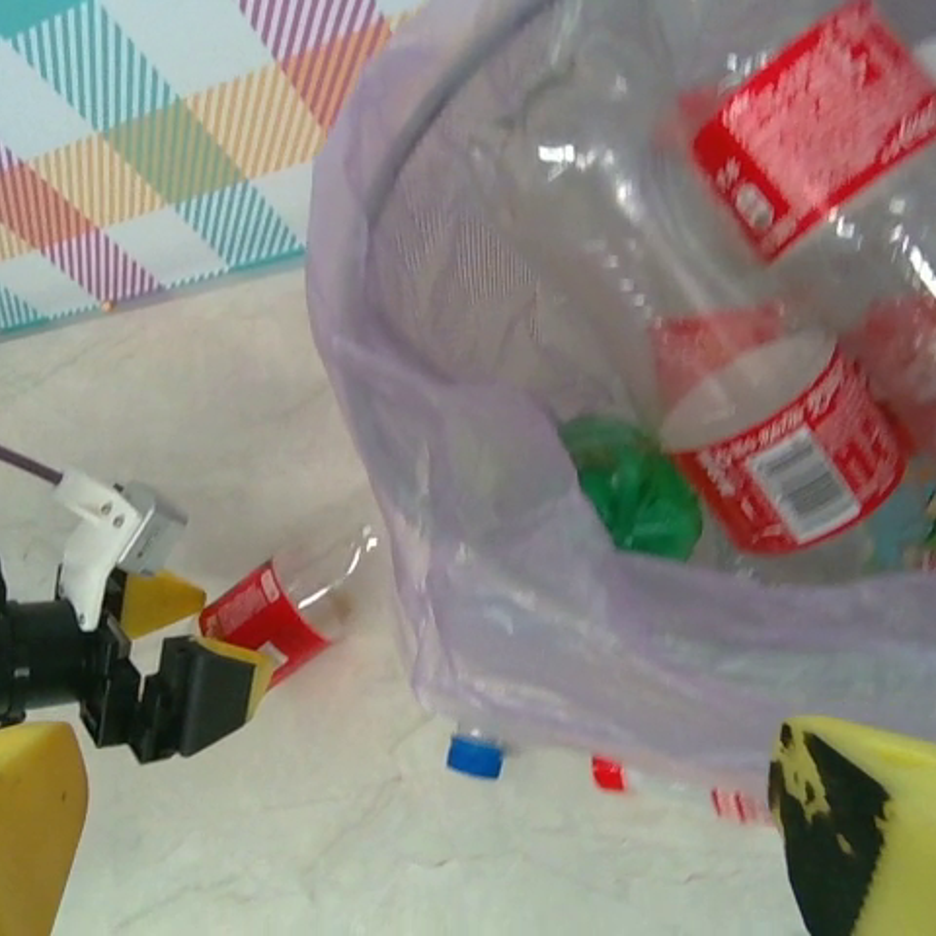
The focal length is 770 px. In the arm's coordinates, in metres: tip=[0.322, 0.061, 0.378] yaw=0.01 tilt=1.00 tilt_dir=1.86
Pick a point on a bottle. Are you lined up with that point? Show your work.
Bottle: pixel (293, 605)
Going straight down, the gripper lands at: (698, 841)
Gap right in the image ≈ -0.216 m
Gap up in the image ≈ 0.137 m
Image right, in the arm's axes = (cos(yaw), sin(yaw)) = (cos(0.01), sin(0.01)) = (1.000, 0.010)
Image up, in the arm's axes = (-sin(yaw), cos(yaw)) = (-0.010, 1.000)
Move = gap right × image right + gap up × image up = -0.216 × (1.000, 0.010) + 0.137 × (-0.010, 1.000) = (-0.217, 0.135) m
Target = tip + move = (0.322, 0.061) + (-0.217, 0.135) = (0.105, 0.196) m
Length of the move = √((-0.217)² + 0.135²) = 0.256 m
Lined up (within 0.02 m)? 0.256 ≥ 0.02, so no
